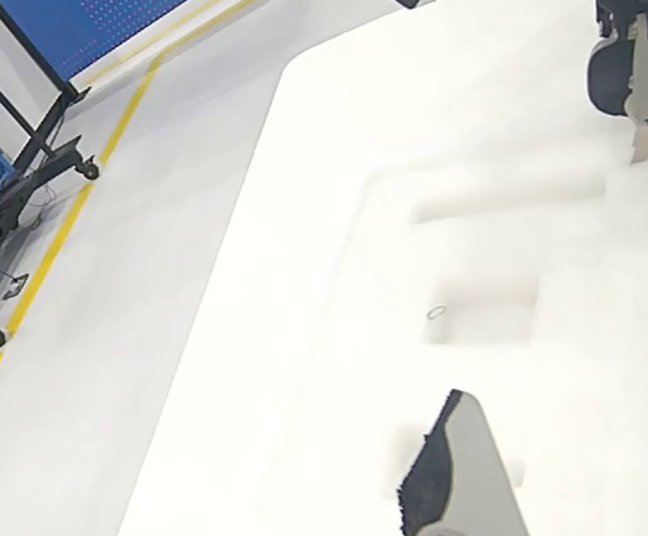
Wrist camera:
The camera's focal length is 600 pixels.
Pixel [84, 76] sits 143 in from the camera.
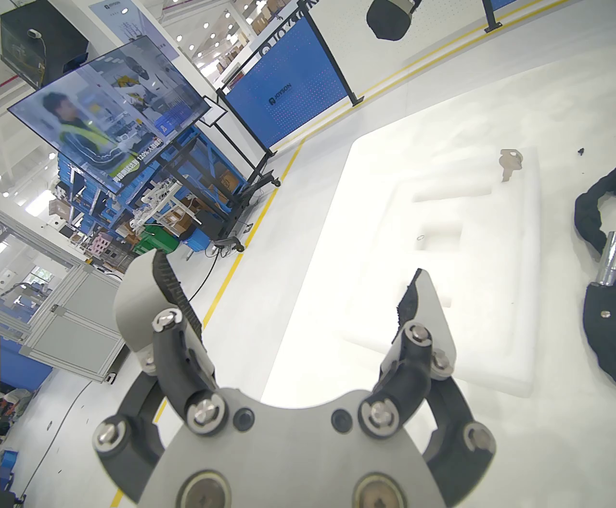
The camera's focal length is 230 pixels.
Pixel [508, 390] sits 8 in from the camera.
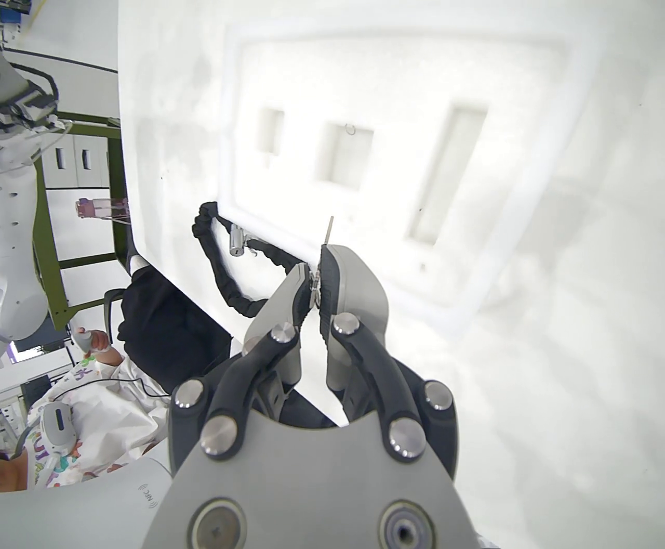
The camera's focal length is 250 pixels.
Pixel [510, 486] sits 9 in from the camera.
